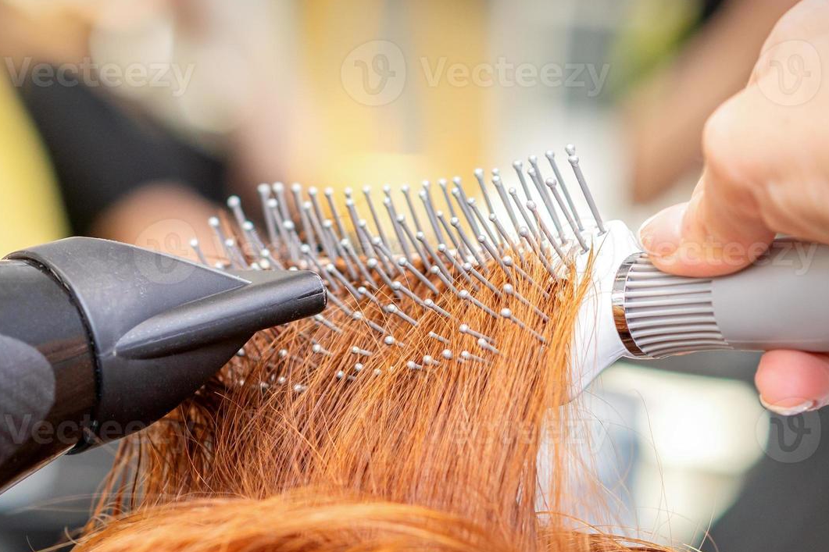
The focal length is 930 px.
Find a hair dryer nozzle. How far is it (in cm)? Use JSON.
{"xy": [166, 319], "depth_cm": 20.5}
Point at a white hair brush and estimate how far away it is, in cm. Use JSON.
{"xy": [566, 243], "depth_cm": 24.5}
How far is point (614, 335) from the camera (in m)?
0.228
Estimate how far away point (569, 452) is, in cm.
22.7
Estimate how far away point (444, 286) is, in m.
0.250
